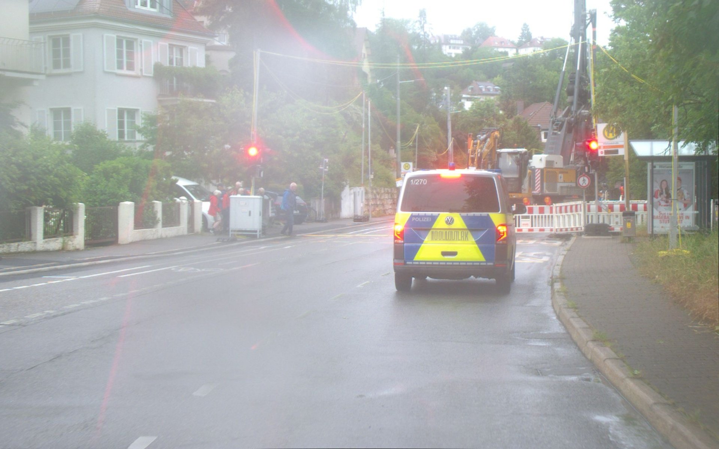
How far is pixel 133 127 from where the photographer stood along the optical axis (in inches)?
2171

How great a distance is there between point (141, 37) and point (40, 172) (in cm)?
2671

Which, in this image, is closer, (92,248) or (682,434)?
(682,434)

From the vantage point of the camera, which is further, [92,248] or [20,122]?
[20,122]

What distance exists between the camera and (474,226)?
19579mm

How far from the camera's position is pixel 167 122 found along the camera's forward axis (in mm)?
48324

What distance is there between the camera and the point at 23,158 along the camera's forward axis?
1120 inches

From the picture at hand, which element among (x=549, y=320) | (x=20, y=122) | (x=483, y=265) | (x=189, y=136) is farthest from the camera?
(x=189, y=136)

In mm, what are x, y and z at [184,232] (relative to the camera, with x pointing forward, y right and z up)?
(39517, -5307, -386)

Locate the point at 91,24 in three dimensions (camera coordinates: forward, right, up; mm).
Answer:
(52992, -10970, 8037)

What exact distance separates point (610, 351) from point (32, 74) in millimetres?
32698

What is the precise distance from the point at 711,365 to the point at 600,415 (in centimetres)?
192

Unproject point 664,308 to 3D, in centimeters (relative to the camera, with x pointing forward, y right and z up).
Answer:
(1549, 371, -106)

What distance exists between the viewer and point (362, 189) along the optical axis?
66.7m

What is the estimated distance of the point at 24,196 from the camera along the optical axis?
2896 centimetres

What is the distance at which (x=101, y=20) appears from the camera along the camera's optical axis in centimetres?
5269

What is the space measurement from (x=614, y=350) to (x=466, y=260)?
7921 millimetres

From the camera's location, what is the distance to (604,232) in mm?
38958

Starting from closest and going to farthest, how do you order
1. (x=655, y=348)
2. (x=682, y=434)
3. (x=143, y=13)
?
(x=682, y=434) → (x=655, y=348) → (x=143, y=13)

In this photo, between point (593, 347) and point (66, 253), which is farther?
point (66, 253)

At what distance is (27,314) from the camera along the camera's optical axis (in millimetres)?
15577

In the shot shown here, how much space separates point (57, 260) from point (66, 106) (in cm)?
2917

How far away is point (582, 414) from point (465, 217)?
10540 millimetres
